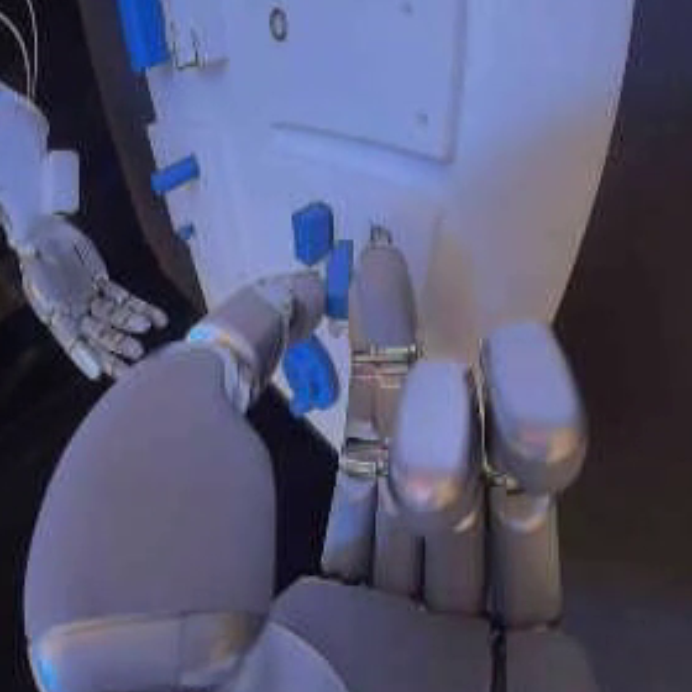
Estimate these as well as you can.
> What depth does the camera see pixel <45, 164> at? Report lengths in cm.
21.1 centimeters
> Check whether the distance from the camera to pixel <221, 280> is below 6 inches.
Nope
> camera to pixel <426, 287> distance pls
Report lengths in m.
0.145 meters
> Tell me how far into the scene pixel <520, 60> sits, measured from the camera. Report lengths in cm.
8.2 centimeters
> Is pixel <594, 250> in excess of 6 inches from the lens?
Nope
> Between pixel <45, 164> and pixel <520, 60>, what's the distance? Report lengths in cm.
35.5 centimeters
